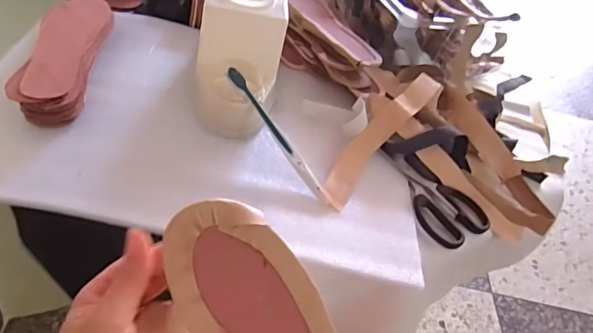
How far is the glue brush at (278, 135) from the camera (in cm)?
50.7
